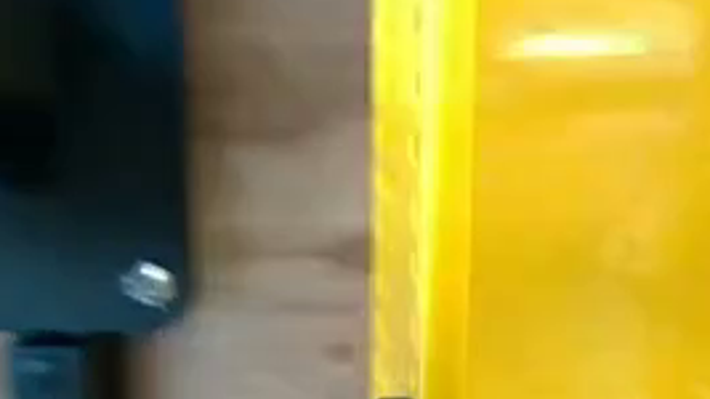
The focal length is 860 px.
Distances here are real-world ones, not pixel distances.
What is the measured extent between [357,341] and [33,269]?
0.254ft

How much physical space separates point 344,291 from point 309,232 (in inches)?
0.65

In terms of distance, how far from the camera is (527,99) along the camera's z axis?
0.197 meters

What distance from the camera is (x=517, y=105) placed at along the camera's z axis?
0.646 ft

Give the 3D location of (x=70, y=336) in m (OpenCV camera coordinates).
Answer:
(-0.066, 0.032, 0.199)

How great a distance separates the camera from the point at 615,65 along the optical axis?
0.648 ft

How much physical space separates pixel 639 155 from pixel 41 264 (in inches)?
5.43

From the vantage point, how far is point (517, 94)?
0.645ft

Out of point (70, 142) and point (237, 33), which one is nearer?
point (70, 142)

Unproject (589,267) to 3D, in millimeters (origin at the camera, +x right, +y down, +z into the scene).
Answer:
(55, 16, 201)

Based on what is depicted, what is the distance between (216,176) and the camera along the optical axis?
21.2 centimetres

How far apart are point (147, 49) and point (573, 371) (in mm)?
122

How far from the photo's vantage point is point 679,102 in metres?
0.199

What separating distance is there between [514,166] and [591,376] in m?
0.054

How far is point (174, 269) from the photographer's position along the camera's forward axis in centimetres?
19.2

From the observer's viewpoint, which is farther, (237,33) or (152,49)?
(237,33)

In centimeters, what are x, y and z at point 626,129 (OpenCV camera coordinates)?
(6.2, -1.6, 19.9)

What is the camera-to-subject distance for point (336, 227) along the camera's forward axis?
0.209 meters

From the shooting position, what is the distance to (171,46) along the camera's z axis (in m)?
0.189

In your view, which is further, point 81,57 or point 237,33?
point 237,33
